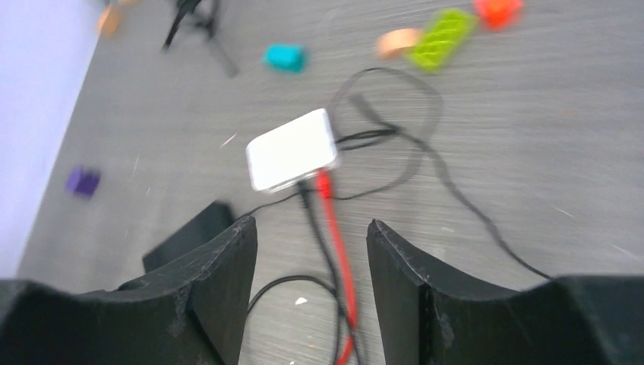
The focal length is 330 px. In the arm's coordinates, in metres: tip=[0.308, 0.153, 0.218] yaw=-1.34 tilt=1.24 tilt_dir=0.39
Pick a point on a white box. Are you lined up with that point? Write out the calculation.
White box: at (292, 149)
Spot straight below the gripper: (399, 266)
Error right in the image ≈ -0.107 m
Error up in the image ≈ 0.136 m
Image right, in the arm's axes = (cos(yaw), sin(yaw)) = (cos(-1.34), sin(-1.34)) = (0.229, -0.973)
Image up, in the arm's axes = (-sin(yaw), cos(yaw)) = (0.973, 0.229)
Move = error right · image right + error up · image up = -0.107 · (0.229, -0.973) + 0.136 · (0.973, 0.229) = (0.108, 0.135) m
Target = tip + move = (0.308, 0.153) + (0.108, 0.135) = (0.416, 0.288) m
Distance to move = √(0.108² + 0.135²) = 0.173 m
Lined up (within 0.02 m)? 0.173 ≥ 0.02, so no
